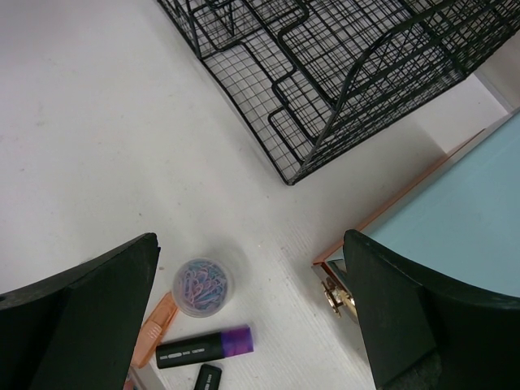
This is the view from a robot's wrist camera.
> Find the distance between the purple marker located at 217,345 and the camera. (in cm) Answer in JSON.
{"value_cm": 34.2}
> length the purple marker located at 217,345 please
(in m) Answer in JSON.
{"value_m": 0.105}
